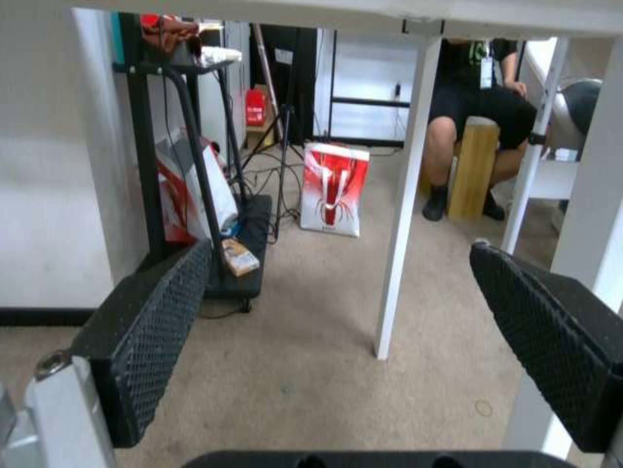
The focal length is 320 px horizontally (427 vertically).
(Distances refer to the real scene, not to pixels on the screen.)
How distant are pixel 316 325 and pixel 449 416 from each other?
436 mm

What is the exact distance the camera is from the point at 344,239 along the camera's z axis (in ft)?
4.938

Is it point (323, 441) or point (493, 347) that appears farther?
point (493, 347)

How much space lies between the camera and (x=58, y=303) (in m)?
0.939

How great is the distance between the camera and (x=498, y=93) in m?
1.685

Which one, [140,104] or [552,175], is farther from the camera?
[552,175]

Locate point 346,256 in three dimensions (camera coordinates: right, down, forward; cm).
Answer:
(14.1, 7.1, 139.2)

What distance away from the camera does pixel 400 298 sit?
1.176m

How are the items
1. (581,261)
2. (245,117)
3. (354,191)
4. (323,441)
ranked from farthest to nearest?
(245,117), (354,191), (323,441), (581,261)

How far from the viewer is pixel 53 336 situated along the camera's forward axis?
3.037 feet

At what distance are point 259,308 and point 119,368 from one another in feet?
3.463

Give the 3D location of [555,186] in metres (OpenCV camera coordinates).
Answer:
(0.990, -0.150, 1.280)

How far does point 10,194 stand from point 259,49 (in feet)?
6.622

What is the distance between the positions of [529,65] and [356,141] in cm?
139.2

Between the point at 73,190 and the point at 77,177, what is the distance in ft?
0.110

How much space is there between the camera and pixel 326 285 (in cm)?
122.3

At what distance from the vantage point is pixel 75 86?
0.750m

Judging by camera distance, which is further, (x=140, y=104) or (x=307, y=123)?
(x=307, y=123)

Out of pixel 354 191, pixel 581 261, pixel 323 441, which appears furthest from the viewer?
pixel 354 191

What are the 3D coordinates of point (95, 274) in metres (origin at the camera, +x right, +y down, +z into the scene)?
(-0.647, 0.088, 0.916)

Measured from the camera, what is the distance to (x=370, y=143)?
113.78 inches

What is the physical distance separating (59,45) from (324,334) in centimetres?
90.0

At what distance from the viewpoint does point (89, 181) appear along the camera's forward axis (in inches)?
32.47
